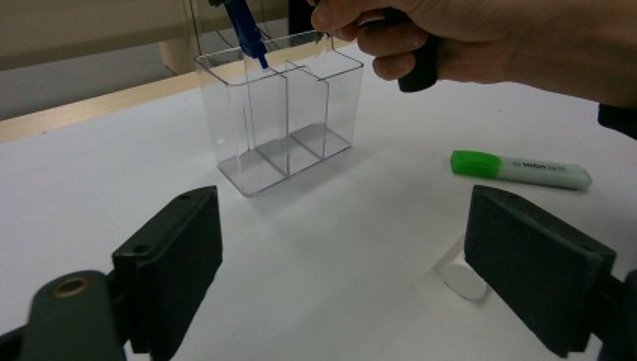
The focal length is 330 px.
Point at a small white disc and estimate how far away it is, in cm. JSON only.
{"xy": [464, 280], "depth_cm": 20.5}
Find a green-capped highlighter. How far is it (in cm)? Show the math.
Position in the image: (520, 169)
Endpoints: (452, 160), (590, 180)
Apparent span = √((590 − 452)² + (180 − 160)²) = 139 px
Physical span ≈ 12.1 cm
Depth = focal length × physical span ÷ apparent span = 330 × 12.1 ÷ 139 = 28.7 cm
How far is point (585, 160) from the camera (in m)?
0.340
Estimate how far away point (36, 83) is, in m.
1.844
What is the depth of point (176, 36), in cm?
155.3
